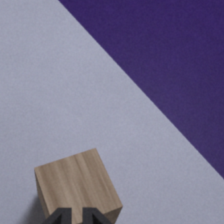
[INFO] the cube @ (77, 188) forward offset from the gripper tips along the tool axis: 4.4cm
